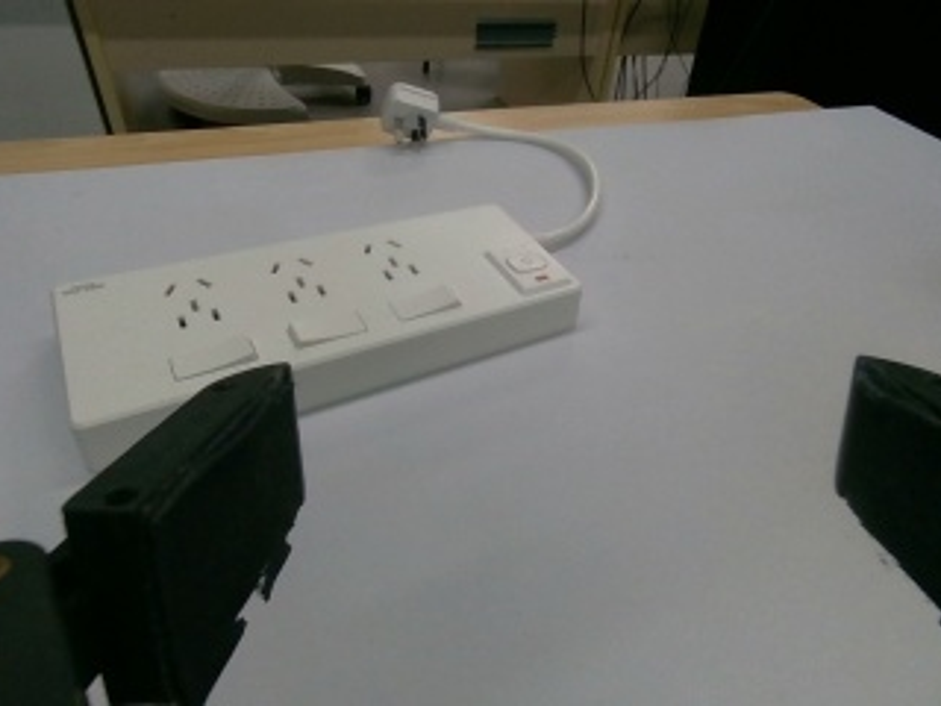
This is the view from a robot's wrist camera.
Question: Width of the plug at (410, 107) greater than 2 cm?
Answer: yes

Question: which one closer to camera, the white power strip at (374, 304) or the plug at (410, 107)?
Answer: white power strip

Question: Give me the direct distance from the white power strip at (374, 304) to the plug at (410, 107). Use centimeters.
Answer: 21.5

